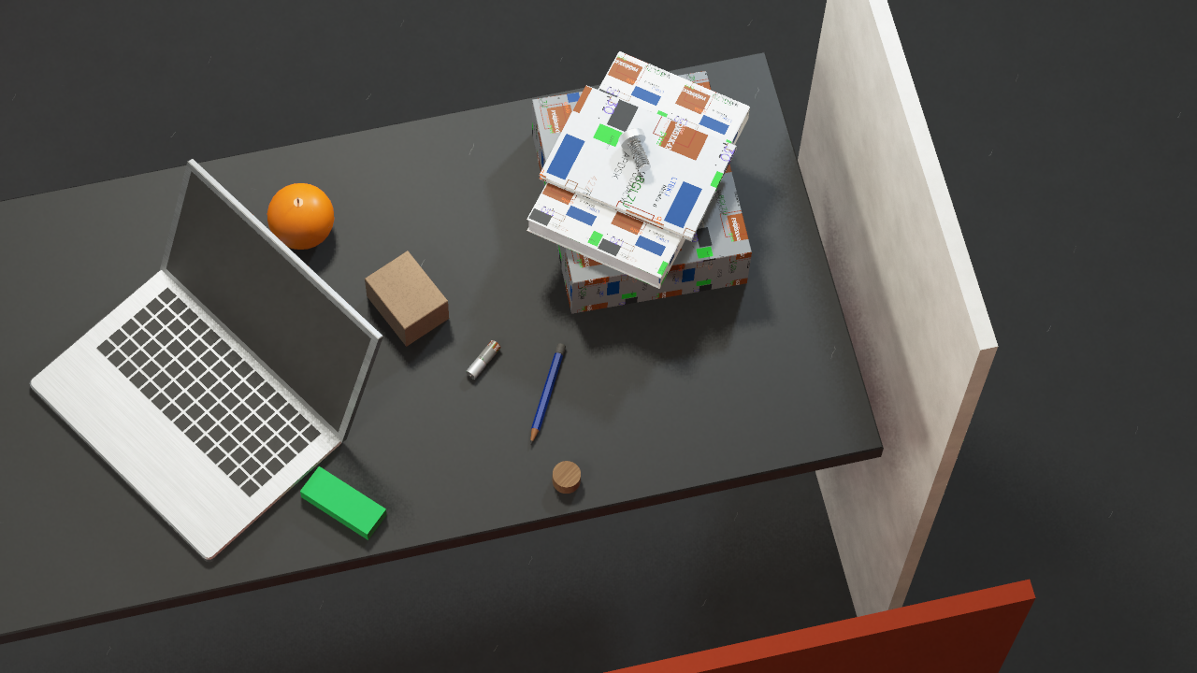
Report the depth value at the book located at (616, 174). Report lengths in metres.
~3.24 meters
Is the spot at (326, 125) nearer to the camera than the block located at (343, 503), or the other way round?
The block located at (343, 503)
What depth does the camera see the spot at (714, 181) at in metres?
~3.24 meters
